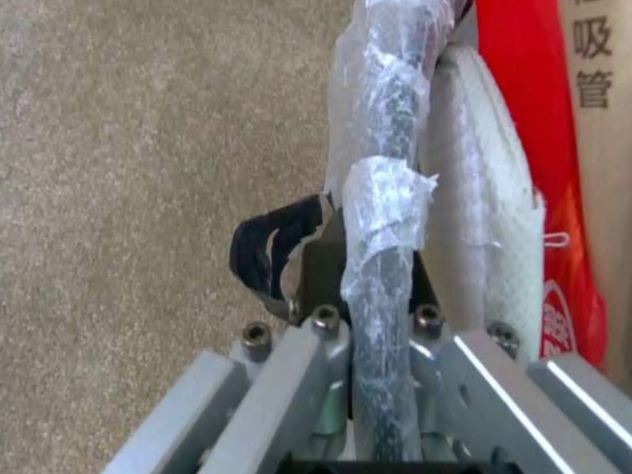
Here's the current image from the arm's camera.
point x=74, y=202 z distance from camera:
12 inches
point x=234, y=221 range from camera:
14 inches
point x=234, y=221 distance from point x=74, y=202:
5 inches
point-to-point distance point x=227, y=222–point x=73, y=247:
5 inches
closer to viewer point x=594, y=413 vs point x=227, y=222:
point x=594, y=413
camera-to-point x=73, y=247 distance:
12 inches
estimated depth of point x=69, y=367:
11 inches
